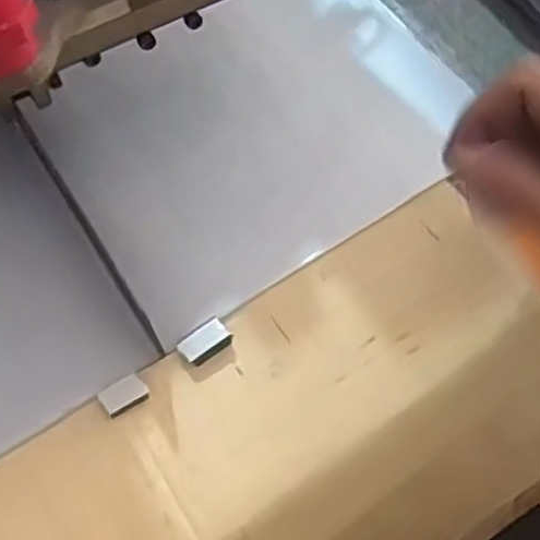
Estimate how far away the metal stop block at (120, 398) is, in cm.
33.7
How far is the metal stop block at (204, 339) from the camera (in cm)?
35.1
